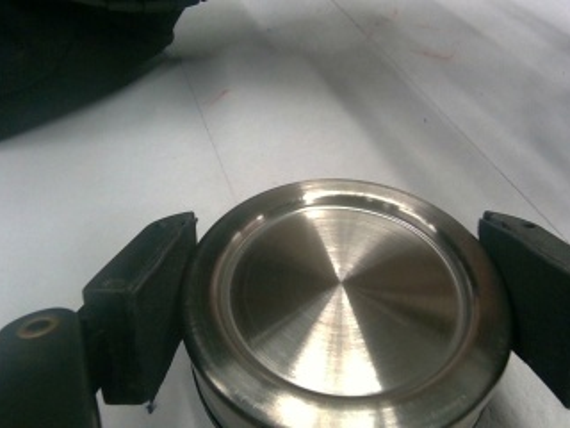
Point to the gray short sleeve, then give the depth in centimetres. I can't find the gray short sleeve in this picture.
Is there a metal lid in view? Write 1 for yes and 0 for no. 1
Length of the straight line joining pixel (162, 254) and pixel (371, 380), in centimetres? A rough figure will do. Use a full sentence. In the real scene, pixel (162, 254) and pixel (371, 380) are separated by 4 centimetres, point to point.
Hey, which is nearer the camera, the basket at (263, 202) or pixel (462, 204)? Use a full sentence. I can't spot any basket.
